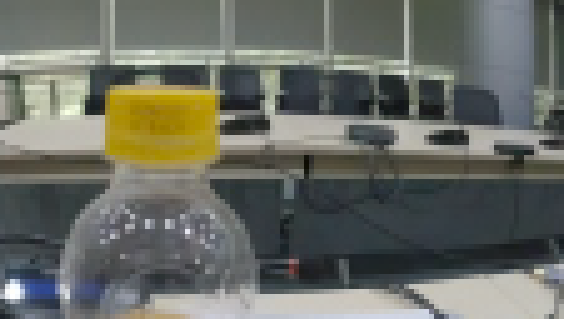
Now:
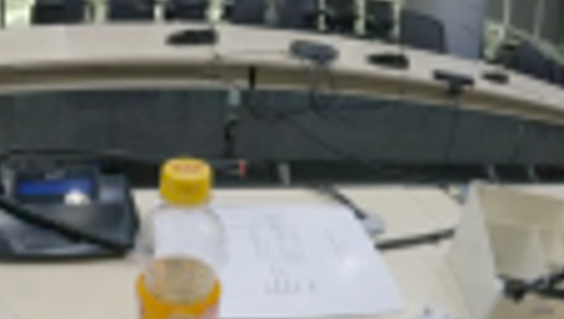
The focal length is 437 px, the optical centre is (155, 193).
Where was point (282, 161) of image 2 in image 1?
[340, 257]
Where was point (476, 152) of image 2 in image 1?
[539, 226]
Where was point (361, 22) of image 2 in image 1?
[416, 105]
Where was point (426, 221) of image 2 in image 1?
[516, 315]
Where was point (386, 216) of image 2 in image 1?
[470, 316]
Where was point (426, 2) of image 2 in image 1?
[478, 75]
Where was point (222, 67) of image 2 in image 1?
[275, 156]
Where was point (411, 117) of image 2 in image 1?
[475, 197]
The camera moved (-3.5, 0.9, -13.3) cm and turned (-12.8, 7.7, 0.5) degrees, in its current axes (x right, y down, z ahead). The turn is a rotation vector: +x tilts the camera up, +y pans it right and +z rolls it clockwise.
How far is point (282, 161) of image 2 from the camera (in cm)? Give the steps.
In image 1: (340, 257)
Lens distortion: too large to triangulate
Estimated depth ≈ 203.0 cm
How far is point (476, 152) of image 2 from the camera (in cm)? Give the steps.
In image 1: (539, 226)
Lens distortion: too large to triangulate
Estimated depth ≈ 222.6 cm
